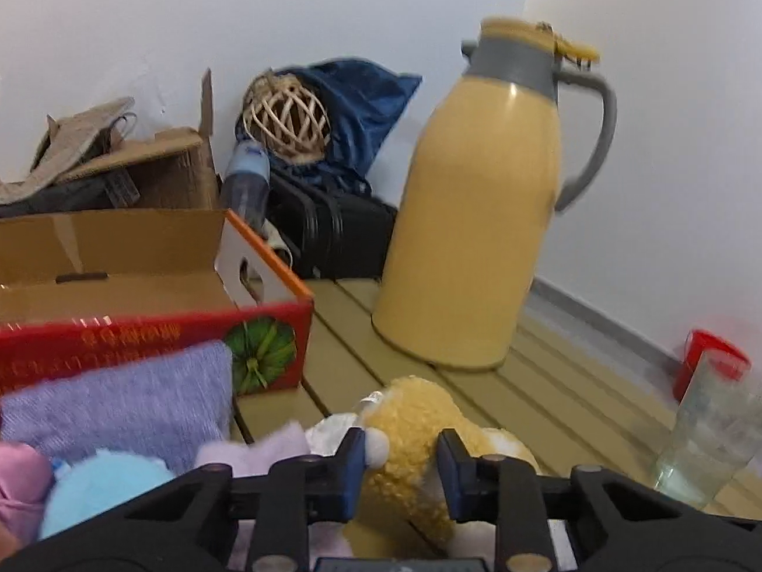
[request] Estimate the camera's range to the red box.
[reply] 20.2 centimetres
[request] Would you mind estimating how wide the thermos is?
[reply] 12.8 centimetres
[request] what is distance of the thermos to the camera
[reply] 33.3 centimetres
